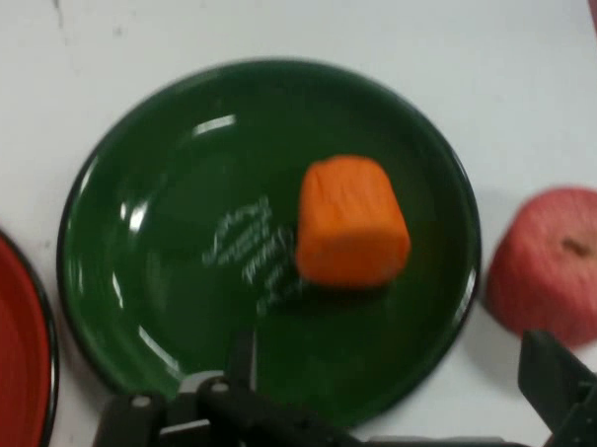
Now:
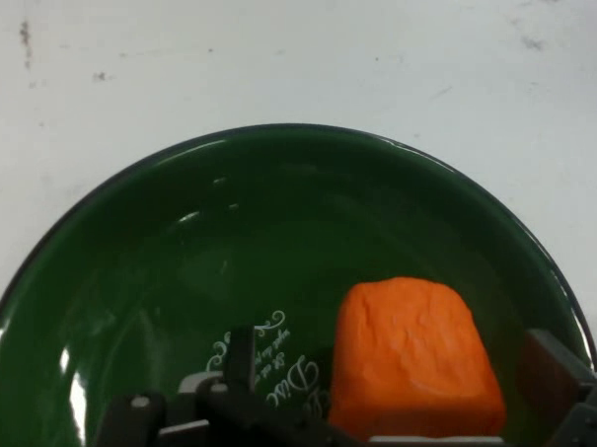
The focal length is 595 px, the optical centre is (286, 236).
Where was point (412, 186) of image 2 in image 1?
[358, 100]
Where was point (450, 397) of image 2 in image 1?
[369, 225]
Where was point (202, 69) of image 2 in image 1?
[197, 20]
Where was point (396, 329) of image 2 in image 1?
[336, 189]
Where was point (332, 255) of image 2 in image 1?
[300, 155]
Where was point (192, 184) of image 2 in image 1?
[195, 107]
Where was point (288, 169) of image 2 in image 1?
[266, 92]
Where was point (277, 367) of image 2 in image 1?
[263, 233]
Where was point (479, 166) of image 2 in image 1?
[412, 84]
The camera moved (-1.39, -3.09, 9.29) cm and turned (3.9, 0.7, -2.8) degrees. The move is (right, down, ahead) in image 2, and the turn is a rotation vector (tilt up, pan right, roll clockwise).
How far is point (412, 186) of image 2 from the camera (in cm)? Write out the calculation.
In image 1: (358, 100)
Lens distortion: small
Without the rotation = (358, 100) rotated by (-3.9, -0.7, 2.8) degrees = (355, 146)
Parallax in x = 355 - 412 = -57 px
Pixels from centre = 355 - 286 = 69 px
Depth = (focal length × move right - pixels from centre × move ahead) / parallax = (595 × (-1.39) - 69 × 9.29) / (-57) = (-827.05 - 641.01) / (-57) = -1468.06 / (-57) = 25.8 cm
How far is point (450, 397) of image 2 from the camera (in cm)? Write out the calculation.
In image 1: (369, 225)
Lens distortion: small
Without the rotation = (369, 225) rotated by (-3.9, -0.7, 2.8) degrees = (361, 269)
Parallax in y = 269 - 397 = -128 px
Pixels from centre = 269 - 236 = 33 px
Depth = (focal length × move down - pixels from centre × move ahead) / parallax = (595 × (-3.09) - 33 × 9.29) / (-128) = (-1838.55 - 306.57) / (-128) = -2145.12 / (-128) = 16.8 cm
